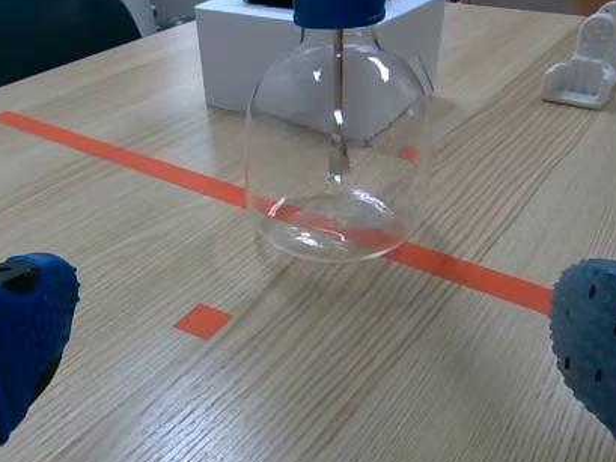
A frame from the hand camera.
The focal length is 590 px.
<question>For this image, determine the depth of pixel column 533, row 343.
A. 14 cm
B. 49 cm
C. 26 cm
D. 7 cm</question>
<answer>C. 26 cm</answer>
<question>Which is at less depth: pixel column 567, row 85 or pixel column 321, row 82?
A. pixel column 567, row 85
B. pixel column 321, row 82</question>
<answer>B. pixel column 321, row 82</answer>
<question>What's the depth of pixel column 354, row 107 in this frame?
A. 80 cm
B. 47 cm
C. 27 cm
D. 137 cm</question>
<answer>C. 27 cm</answer>
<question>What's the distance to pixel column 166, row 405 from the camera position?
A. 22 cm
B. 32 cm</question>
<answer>A. 22 cm</answer>
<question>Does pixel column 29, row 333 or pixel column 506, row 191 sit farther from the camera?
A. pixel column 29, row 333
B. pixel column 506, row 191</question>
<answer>B. pixel column 506, row 191</answer>
